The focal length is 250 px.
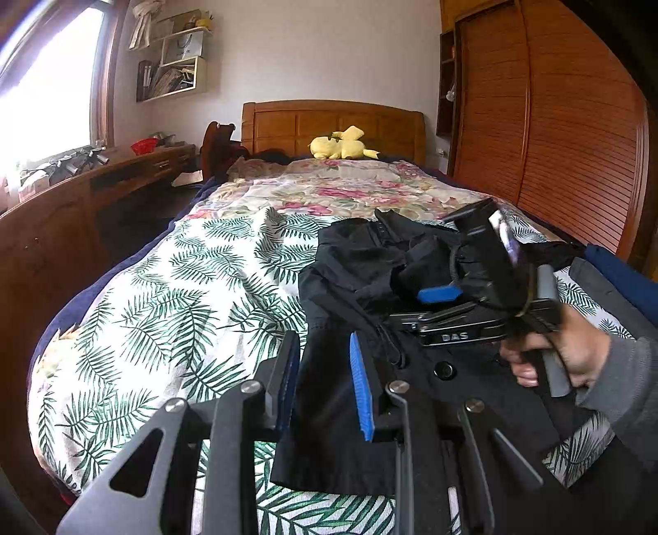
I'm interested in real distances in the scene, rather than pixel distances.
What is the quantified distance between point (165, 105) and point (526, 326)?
2475mm

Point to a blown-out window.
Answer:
(45, 78)

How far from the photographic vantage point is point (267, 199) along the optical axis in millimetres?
920

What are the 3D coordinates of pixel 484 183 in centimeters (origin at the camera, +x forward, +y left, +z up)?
(128.5, -98.9, 56.3)

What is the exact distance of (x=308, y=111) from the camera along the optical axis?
1.635 metres

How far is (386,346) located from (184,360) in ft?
0.781

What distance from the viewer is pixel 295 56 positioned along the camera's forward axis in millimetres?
1429

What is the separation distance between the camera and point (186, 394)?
213 mm

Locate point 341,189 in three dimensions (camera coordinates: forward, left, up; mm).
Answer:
(1128, -71, 391)

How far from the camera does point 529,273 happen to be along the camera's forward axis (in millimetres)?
144

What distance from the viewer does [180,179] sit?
136.0cm

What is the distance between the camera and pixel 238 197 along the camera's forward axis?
94.1cm

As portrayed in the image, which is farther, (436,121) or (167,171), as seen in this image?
(436,121)

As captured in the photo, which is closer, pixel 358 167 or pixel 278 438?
pixel 278 438

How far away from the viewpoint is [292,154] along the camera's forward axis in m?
1.737

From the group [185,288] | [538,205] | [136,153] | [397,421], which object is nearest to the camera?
[397,421]

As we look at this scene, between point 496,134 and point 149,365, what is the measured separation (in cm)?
175.3

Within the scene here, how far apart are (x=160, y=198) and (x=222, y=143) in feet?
1.668
